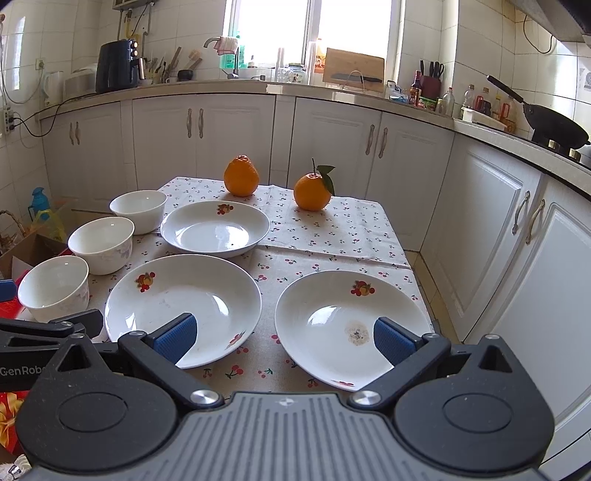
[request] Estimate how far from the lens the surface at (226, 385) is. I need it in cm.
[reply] Around 23.9cm.
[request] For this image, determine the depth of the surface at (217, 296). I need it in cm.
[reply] Around 33.7cm.
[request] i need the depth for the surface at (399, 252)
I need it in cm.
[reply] Around 49.6cm.
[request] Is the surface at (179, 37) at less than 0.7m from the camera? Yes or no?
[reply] No.
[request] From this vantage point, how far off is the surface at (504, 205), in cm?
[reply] Around 68.4cm.
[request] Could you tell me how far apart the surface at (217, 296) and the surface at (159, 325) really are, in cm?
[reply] Around 8.3cm.
